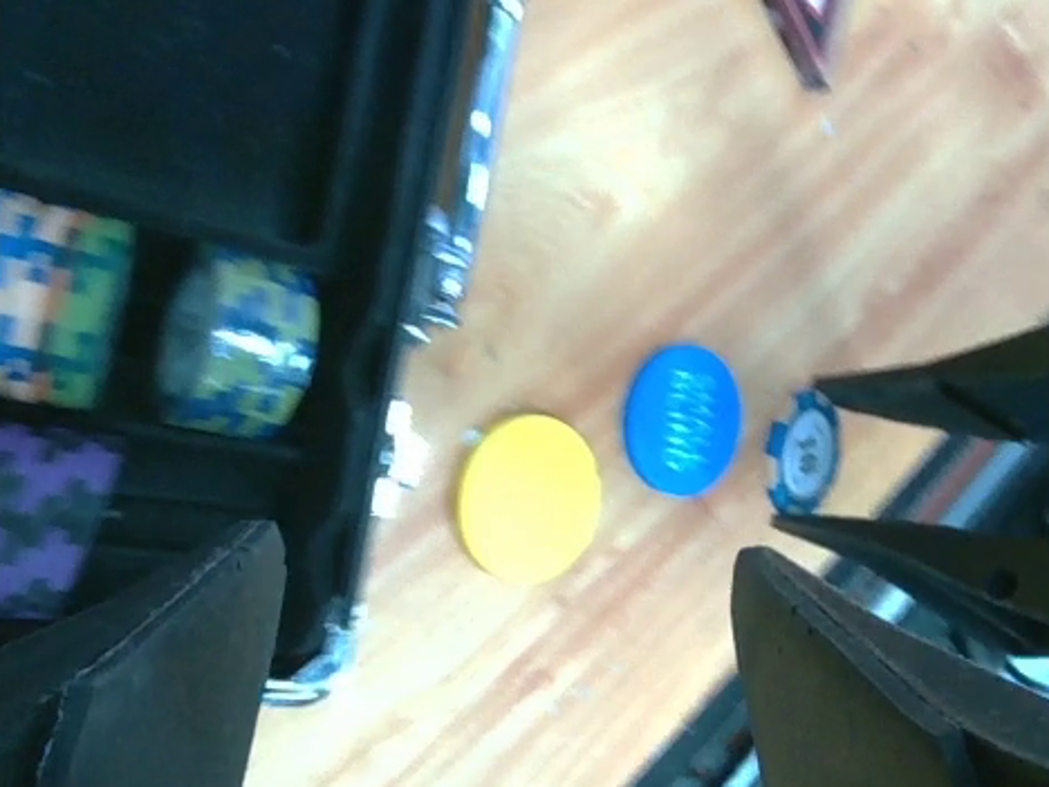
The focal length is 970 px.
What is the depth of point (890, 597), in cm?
38.9
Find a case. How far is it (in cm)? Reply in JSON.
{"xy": [164, 52], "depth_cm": 22.1}
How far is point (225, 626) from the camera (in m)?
0.119
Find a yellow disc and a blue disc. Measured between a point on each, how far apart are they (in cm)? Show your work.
Yellow disc: pixel (527, 487), depth ≈ 29.0 cm
Blue disc: pixel (684, 400), depth ≈ 32.2 cm
Difference across the image ≈ 5.9 cm
Depth difference = 32.2 − 29.0 = 3.2 cm
Straight-line distance = √(difference across the image² + depth difference²) = √(5.9² + 3.2²) = 6.7 cm
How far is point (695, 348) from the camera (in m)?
0.324
